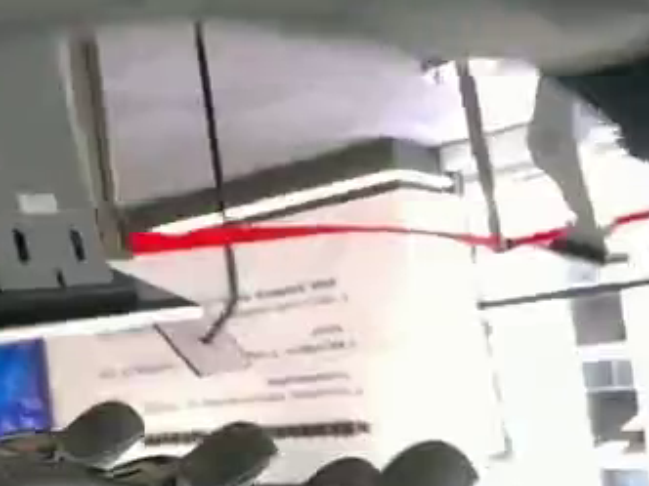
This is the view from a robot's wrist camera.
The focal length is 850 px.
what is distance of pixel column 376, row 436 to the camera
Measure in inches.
216.7

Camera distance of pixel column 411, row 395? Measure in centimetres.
540.4

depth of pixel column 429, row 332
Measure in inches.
215.2

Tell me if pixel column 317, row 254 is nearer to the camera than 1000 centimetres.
Yes

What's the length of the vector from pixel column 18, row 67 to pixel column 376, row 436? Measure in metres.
4.613

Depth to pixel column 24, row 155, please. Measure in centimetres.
117.8

